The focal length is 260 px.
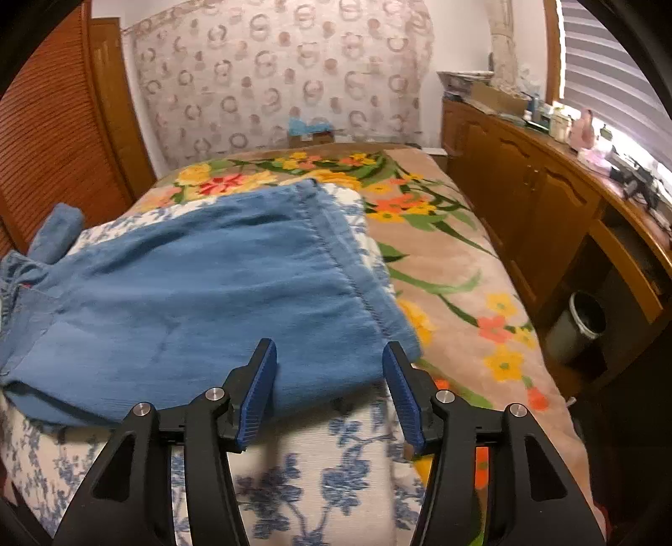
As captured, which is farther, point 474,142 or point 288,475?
point 474,142

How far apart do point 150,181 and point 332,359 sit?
2491 millimetres

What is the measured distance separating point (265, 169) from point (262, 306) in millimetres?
1089

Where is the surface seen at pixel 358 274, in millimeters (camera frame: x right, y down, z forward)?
(20, -3, 175)

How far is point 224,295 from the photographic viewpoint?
0.547ft

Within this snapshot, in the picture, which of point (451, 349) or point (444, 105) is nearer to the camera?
point (451, 349)

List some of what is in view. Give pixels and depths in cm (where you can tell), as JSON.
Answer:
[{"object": "floral blanket", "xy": [441, 261], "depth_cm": 58.1}, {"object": "bin", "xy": [580, 328]}]

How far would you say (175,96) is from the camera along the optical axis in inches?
55.49

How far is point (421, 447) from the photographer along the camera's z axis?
6.1 cm

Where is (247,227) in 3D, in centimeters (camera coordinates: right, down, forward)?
(-7.5, -4.7, 22.6)

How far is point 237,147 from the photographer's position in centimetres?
180.6

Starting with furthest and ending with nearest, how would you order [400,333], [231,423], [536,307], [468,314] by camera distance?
[536,307] > [468,314] > [400,333] > [231,423]

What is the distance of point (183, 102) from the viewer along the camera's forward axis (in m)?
1.463

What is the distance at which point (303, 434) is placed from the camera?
12.3 centimetres

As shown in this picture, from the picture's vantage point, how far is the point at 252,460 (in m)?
0.111

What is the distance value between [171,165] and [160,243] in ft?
7.483

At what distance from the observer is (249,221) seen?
227 millimetres

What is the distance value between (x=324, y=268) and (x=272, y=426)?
11.0cm
